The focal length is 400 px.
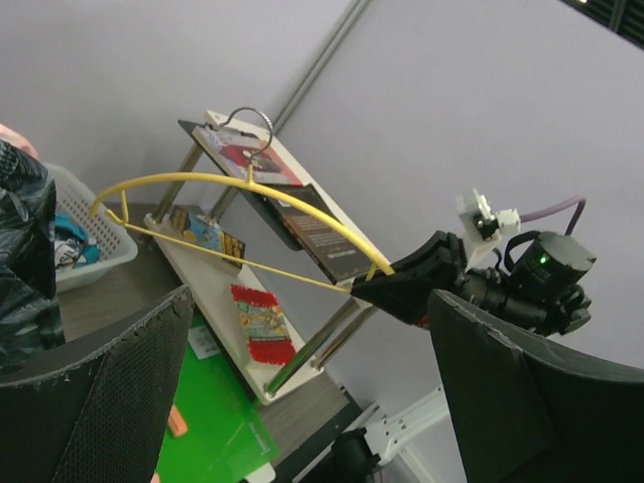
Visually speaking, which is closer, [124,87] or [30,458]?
[30,458]

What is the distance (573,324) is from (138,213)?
936 millimetres

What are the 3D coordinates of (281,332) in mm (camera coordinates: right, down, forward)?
(-88, 197, 858)

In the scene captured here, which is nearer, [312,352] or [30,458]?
[30,458]

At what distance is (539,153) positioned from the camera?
805mm

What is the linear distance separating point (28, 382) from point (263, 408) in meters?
0.79

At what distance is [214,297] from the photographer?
83.1cm

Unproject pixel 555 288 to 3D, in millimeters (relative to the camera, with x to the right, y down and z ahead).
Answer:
(232, 47, 389)

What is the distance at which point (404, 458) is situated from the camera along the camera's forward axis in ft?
3.03

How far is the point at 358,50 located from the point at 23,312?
36.75 inches

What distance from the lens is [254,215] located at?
3.820 feet

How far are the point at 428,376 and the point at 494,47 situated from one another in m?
0.75

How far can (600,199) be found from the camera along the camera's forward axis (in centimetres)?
75.5

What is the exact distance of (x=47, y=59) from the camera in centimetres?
65.0

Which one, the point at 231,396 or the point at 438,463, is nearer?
the point at 231,396

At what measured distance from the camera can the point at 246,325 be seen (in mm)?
794

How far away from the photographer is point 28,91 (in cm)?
66.6
